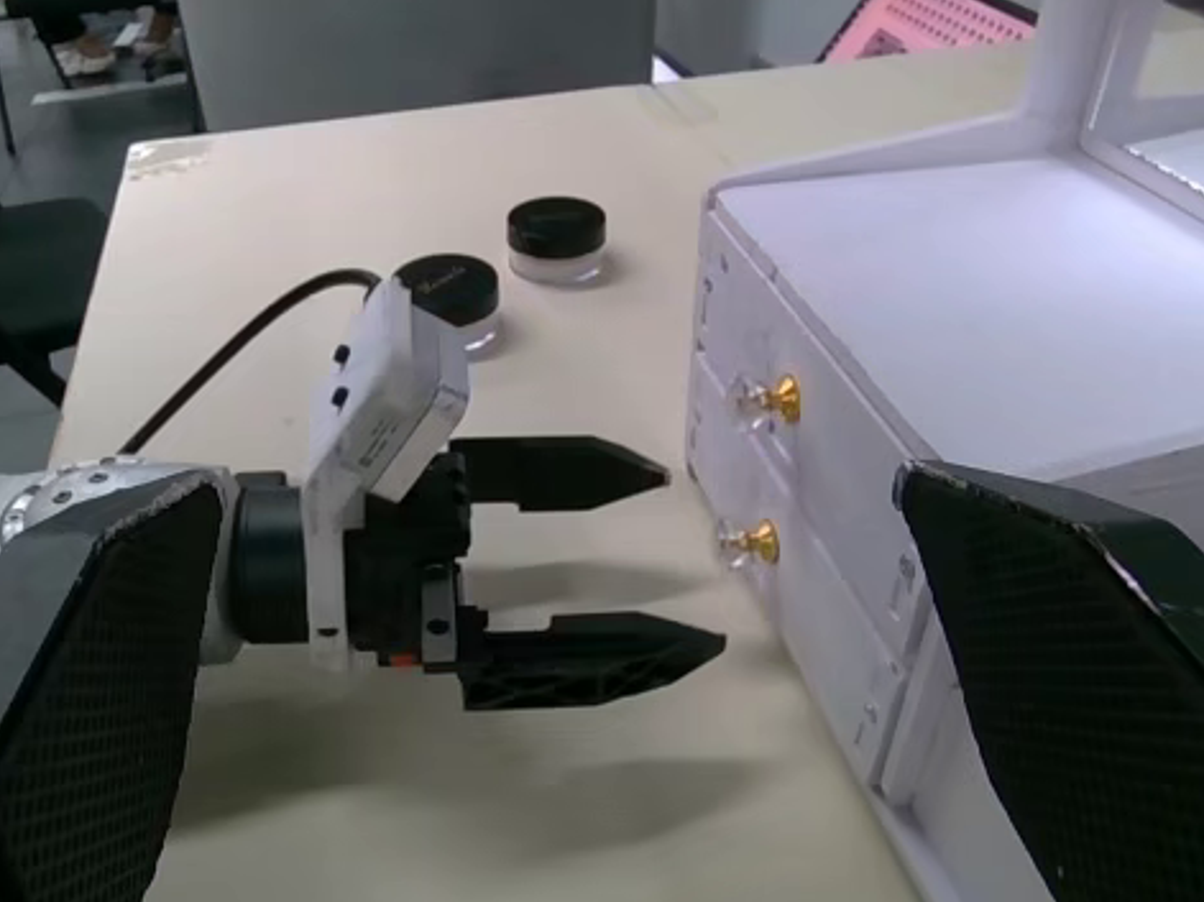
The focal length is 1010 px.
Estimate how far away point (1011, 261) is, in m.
0.289
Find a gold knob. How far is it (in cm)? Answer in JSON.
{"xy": [742, 545], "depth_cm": 32.7}
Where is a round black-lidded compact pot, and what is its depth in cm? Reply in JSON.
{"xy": [555, 231], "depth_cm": 53.6}
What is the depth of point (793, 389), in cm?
28.7
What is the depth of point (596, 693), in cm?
27.7
